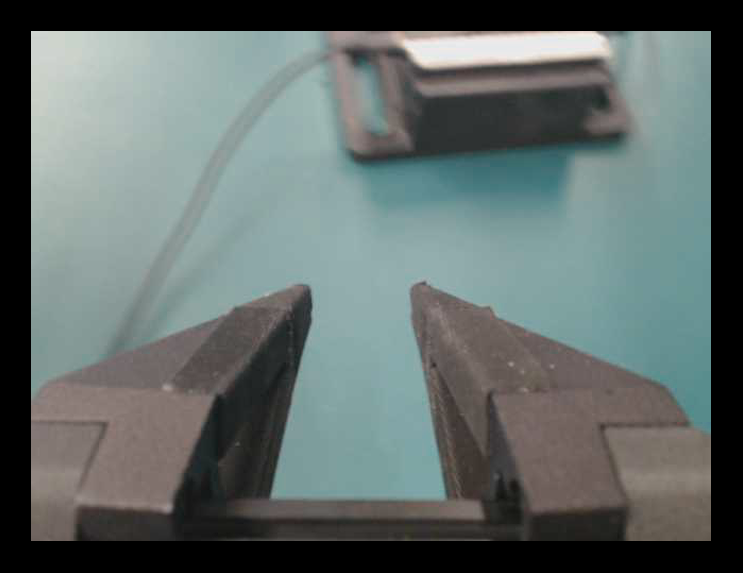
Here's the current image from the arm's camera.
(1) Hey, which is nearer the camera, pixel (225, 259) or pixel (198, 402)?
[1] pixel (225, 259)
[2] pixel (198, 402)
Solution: [2]
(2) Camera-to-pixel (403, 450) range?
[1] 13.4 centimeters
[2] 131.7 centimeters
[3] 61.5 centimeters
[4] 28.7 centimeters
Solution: [4]
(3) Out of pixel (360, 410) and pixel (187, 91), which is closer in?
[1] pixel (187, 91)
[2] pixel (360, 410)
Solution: [2]
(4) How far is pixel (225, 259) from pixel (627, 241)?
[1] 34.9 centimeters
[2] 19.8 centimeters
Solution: [2]
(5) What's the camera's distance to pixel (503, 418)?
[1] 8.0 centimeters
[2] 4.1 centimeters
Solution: [1]
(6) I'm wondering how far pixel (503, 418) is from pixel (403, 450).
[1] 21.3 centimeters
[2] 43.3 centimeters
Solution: [1]
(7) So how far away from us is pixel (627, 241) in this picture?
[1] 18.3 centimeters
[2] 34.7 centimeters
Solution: [2]
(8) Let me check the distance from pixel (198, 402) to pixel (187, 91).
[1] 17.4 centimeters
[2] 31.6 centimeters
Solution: [2]
